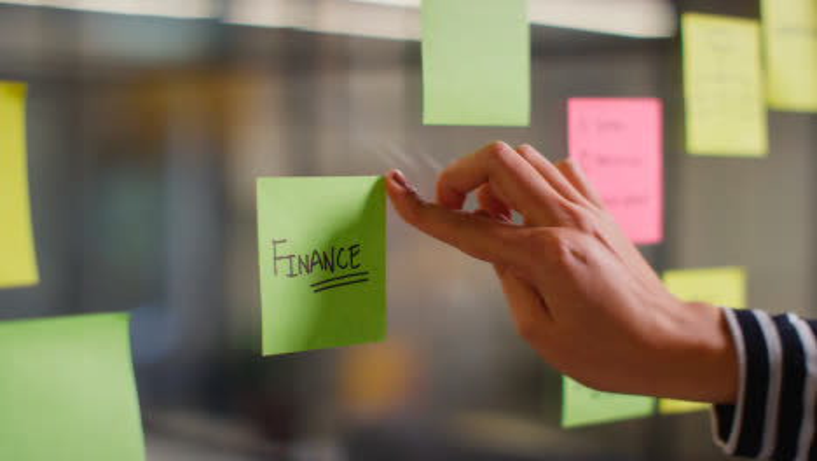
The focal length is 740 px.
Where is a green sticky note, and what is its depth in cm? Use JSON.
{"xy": [322, 262], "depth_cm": 31.5}
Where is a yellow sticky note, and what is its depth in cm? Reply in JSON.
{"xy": [704, 292], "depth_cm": 40.2}
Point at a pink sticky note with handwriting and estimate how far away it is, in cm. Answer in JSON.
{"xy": [622, 159], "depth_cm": 37.9}
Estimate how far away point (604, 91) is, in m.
0.376
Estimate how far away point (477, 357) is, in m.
0.361
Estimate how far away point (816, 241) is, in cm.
43.4
